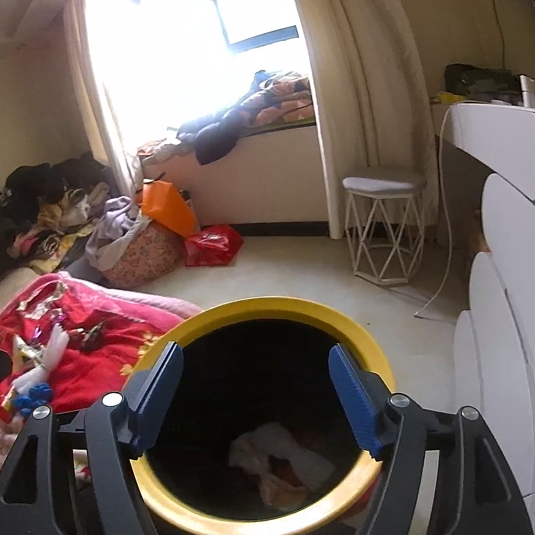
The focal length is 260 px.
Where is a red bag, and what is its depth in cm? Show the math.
Pixel: (216, 244)
Edges: (185, 246), (242, 244)
Size in pixels = √((242 - 185)² + (246 - 244)²) = 57 px
Physical size ≈ 36.2 cm
Depth = focal length × physical size / size in pixels = 260 × 36.2 / 57 = 165.1 cm
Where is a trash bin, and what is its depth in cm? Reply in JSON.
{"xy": [254, 355], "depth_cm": 34.3}
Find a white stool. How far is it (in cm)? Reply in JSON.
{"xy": [378, 184], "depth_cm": 82.9}
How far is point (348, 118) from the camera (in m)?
0.923
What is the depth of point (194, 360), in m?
0.320
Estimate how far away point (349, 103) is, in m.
0.888
